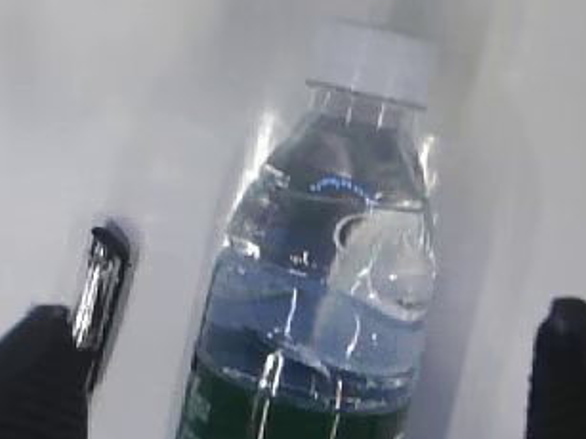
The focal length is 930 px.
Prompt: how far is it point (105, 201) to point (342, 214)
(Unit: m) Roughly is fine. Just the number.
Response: 0.09

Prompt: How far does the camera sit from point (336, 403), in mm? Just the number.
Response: 230

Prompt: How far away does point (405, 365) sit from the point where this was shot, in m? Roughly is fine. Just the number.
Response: 0.24

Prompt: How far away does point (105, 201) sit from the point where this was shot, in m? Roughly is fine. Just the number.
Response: 0.29

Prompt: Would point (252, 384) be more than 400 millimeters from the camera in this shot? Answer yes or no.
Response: no

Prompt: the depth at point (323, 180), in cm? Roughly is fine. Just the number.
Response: 23

